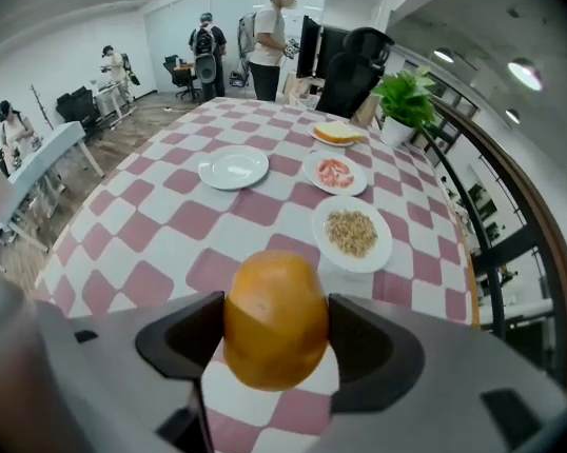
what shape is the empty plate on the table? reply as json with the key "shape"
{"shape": "round"}

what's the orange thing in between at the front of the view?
the gripper's two jaws

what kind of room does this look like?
an office or lab space

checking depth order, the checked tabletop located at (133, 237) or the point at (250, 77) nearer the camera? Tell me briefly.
Pretty sure it's the checked tabletop located at (133, 237).

